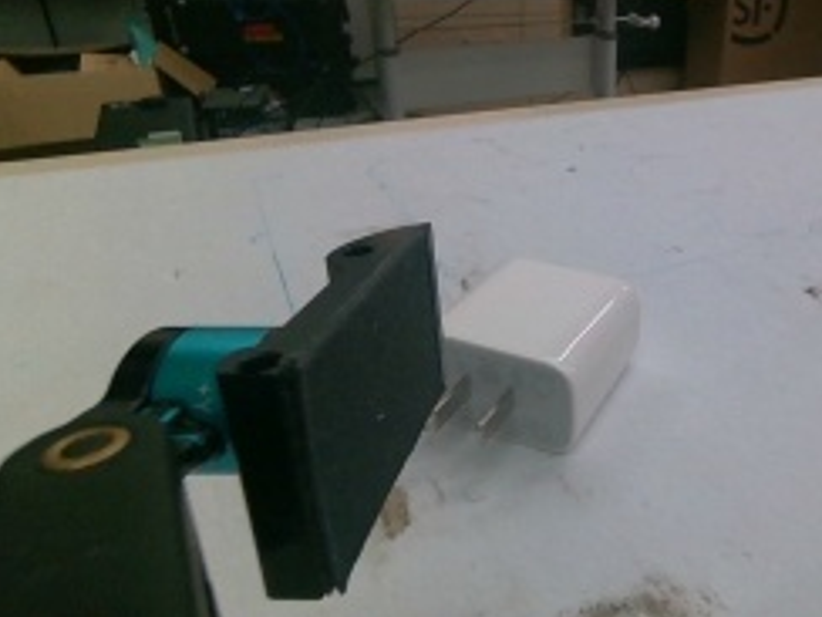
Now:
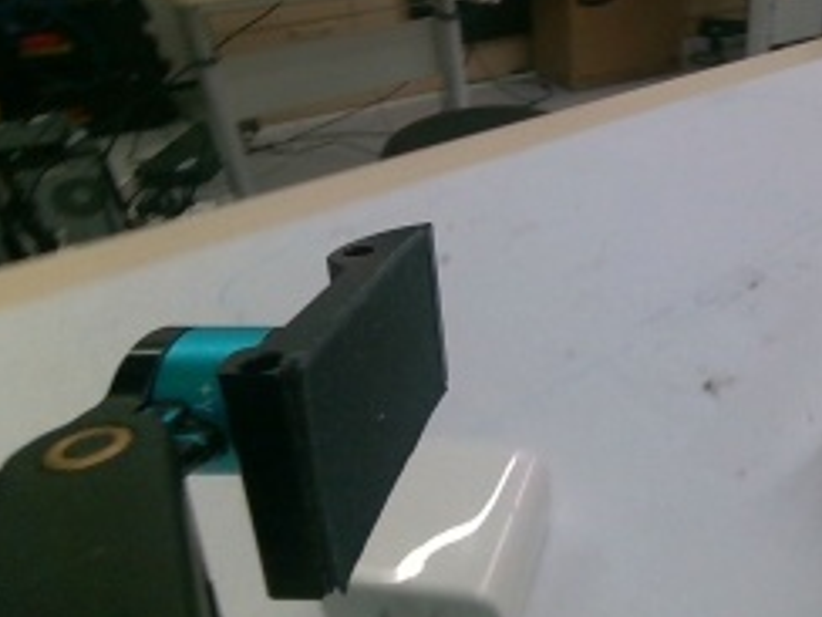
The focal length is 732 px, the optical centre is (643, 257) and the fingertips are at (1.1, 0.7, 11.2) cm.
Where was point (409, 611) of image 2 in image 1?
[489, 380]
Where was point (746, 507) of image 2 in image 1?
out of view
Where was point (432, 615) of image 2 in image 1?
[509, 385]
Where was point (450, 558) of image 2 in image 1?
[537, 331]
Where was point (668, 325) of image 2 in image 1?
[779, 242]
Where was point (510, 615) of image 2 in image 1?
[583, 401]
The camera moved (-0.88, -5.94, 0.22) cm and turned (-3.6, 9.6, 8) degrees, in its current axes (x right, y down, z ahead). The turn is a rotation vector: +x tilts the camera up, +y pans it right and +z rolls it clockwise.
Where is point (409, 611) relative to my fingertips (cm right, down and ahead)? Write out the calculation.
Same point in image 1: (489, 380)
Lens distortion: small
Corrected for the turn = (489, 380) rotated by (3.6, -9.6, -8) degrees = (374, 368)
Disparity in y = 368 − 611 = -243 px
Pixels from centre = 368 − 257 = 111 px
Depth = (focal length × move down − pixels from centre × move ahead) / disparity = (732 × (-5.94) − 111 × 0.22) / (-243) = (-4348.08 − 24.42) / (-243) = -4372.5 / (-243) = 18.0 cm
Right of the camera = (x − centre x) × depth / focal length = (409 − 643) × 18.0 / 732 = -5.8 cm
Down from the camera = (y − centre y) × depth / focal length = (611 − 257) × 18.0 / 732 = 8.7 cm
Offset = (right, down, depth) − fingertips = (-5.8, 8.7, 18.0) − (1.1, 0.7, 11.2) = (-6.9, 8.0, 6.8) cm
Would closing now pinch that exact spot? no
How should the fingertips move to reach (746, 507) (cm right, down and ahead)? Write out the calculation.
Same point in image 1: out of view, so can't triangulate
Depth by eye ≈ 22.7 cm
Right of the camera = (x − centre x) × depth / focal length = (746 − 643) × 22.7 / 732 = 3.2 cm
Down from the camera = (y − centre y) × depth / focal length = (507 − 257) × 22.7 / 732 = 7.8 cm
Offset = (right, down, depth) − fingertips = (3.2, 7.8, 22.7) − (1.1, 0.7, 11.2) = (2.1, 7.1, 11.5) cm
Would closing now pinch that exact spot? no
